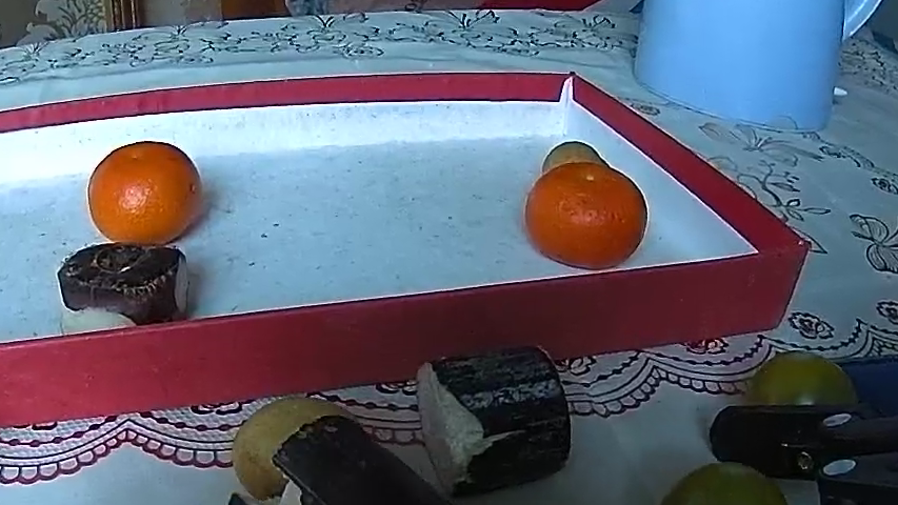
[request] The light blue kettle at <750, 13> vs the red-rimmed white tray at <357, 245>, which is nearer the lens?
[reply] the red-rimmed white tray
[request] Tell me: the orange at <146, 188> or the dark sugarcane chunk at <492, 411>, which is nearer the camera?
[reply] the dark sugarcane chunk
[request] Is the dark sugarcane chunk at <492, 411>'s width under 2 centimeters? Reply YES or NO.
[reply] NO
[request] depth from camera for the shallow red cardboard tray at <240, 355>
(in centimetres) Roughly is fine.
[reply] 20 centimeters
